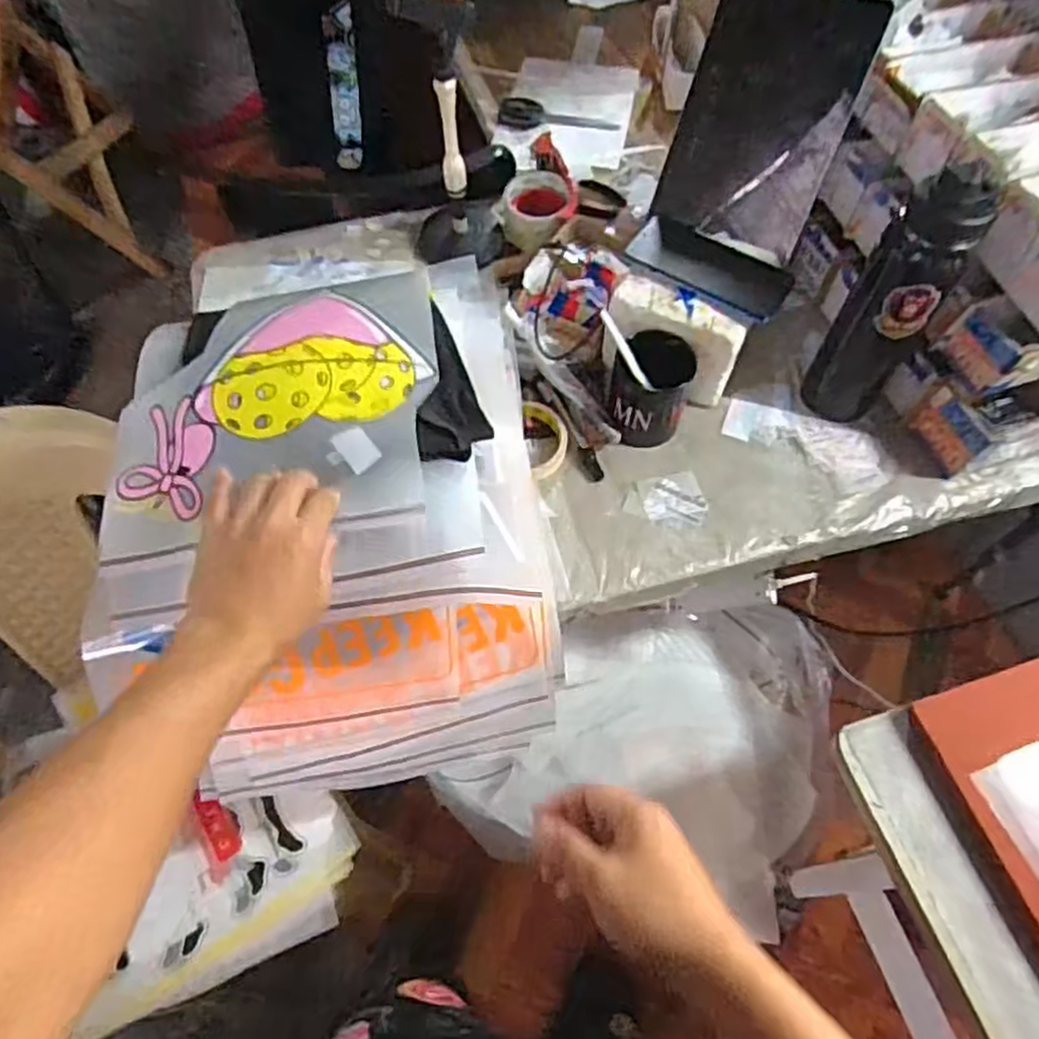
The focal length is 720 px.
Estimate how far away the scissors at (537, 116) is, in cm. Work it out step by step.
Edge pixels: (497, 112), (620, 126)
True span across the view ≈ 19.7 cm
Span in the image = sqrt((620 - 497)^2 + (126 - 112)^2) = 124 px
Distance from the camera = focal length * true span / span in the image = 720 * 19.7 / 124 = 114.4 cm
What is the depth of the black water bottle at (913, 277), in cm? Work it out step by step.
Edge pixels: (976, 164), (821, 418)
True span across the view ≈ 30.0 cm
Span in the image = sqrt((976 - 821)^2 + (418 - 164)^2) = 298 px
Distance from the camera = focal length * true span / span in the image = 720 * 30.0 / 298 = 72.5 cm
